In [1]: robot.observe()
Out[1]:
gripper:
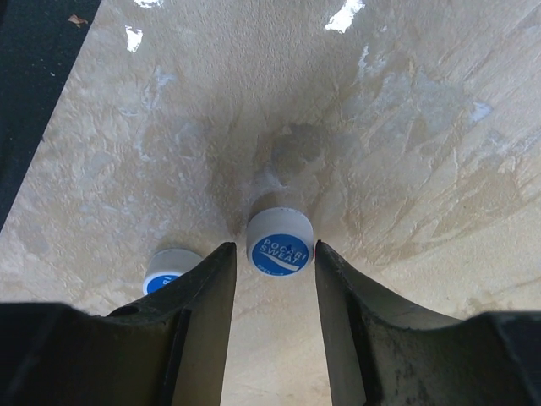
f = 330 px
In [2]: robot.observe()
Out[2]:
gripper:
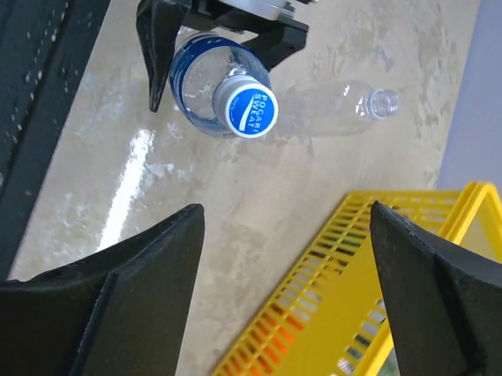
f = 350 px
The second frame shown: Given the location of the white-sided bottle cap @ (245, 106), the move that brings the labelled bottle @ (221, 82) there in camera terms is 16 mm to the right, 16 mm down and 14 mm back.
